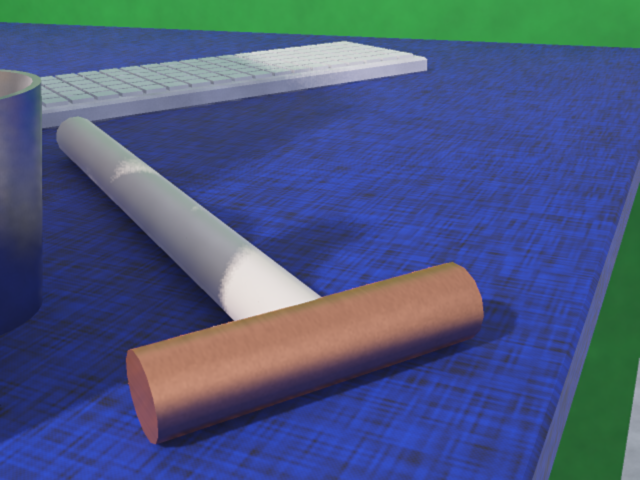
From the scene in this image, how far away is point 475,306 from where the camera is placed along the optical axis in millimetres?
251

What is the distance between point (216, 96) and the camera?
0.62 metres

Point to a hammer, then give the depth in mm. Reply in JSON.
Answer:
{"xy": [253, 284], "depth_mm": 256}

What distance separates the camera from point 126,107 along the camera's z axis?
58.3 centimetres

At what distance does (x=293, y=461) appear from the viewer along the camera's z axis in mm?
208

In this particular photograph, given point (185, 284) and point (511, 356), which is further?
point (185, 284)

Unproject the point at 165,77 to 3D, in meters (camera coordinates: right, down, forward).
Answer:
(-0.128, -0.134, 0.644)

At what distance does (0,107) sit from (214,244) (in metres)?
0.09

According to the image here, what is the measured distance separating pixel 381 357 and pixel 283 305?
0.03 metres

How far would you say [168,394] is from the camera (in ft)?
0.67

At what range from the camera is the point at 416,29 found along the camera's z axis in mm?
935

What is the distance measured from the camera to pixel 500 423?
8.72 inches

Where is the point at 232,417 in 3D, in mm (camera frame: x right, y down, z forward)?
(-25, 50, 221)

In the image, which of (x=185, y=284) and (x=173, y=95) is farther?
(x=173, y=95)

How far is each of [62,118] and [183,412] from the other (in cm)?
40.5

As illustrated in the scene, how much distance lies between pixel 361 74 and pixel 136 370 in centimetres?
51.9

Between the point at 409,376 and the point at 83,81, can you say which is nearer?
the point at 409,376

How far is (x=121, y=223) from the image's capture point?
378 mm
